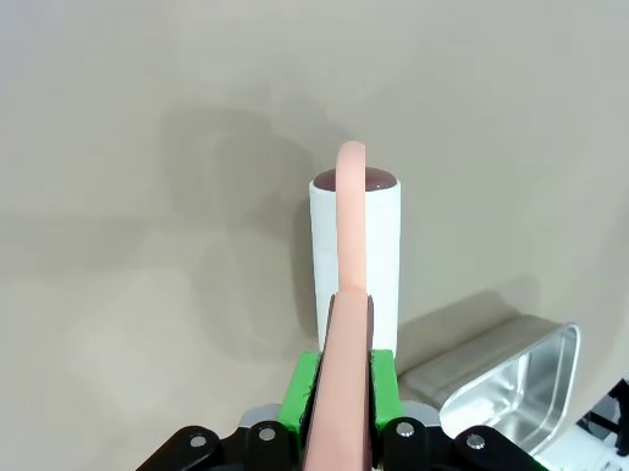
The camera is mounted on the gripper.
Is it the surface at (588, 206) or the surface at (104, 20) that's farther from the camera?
That's the surface at (588, 206).

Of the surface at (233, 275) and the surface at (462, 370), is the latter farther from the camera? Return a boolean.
True

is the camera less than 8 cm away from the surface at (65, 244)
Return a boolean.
False

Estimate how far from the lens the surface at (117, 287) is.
20.4 cm.

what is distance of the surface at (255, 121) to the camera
The depth is 22.4 cm.

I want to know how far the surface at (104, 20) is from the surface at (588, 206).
~45.0 cm

